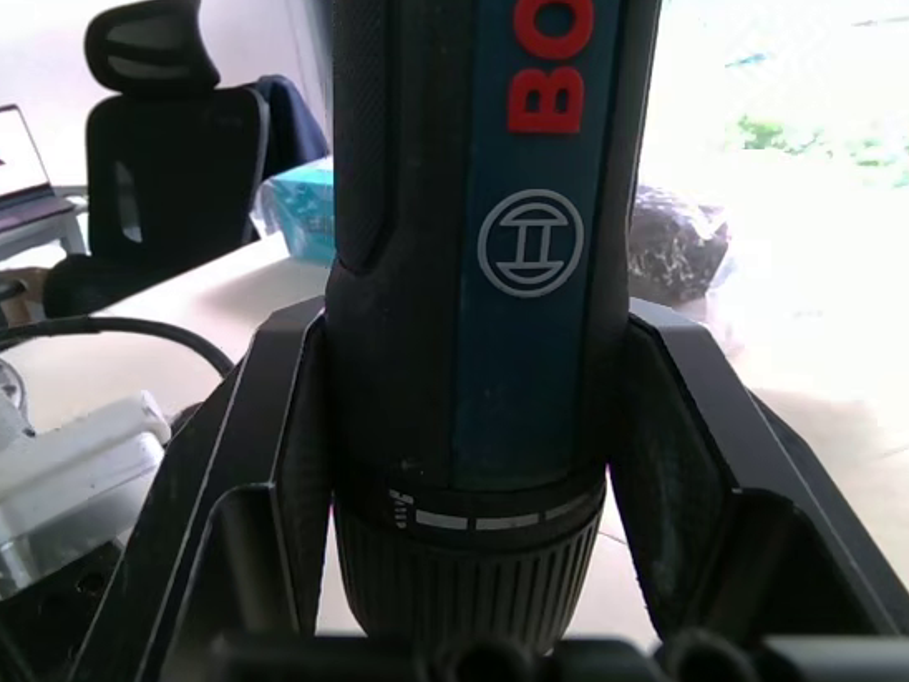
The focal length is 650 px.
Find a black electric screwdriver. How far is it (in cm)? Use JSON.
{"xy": [496, 17], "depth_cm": 5.9}
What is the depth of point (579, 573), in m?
0.088
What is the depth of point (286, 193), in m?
0.692
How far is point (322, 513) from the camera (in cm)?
7.8
